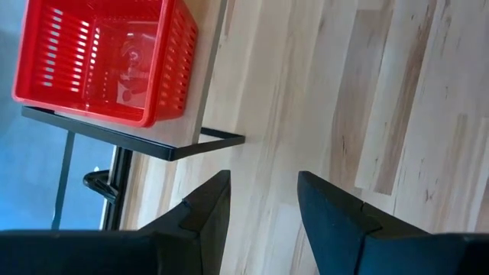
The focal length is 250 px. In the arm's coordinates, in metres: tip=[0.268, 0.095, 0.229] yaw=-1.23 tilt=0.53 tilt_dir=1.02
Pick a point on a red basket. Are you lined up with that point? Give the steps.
Red basket: at (105, 59)
Spot straight below the gripper: (315, 163)
Gap right in the image ~ -0.206 m
Gap up in the image ~ 0.114 m
Image right, in the arm's axes = (cos(yaw), sin(yaw)) = (cos(-1.23), sin(-1.23)) = (0.334, -0.942)
Image up, in the arm's axes = (-sin(yaw), cos(yaw)) = (0.942, 0.334)
Move = gap right * image right + gap up * image up = -0.206 * (0.334, -0.942) + 0.114 * (0.942, 0.334) = (0.039, 0.232) m
Target = tip + move = (0.268, 0.095) + (0.039, 0.232) = (0.307, 0.327) m
Length of the move = sqrt(0.039**2 + 0.232**2) = 0.235 m
Lined up (within 0.02 m)? 0.235 >= 0.02, so no
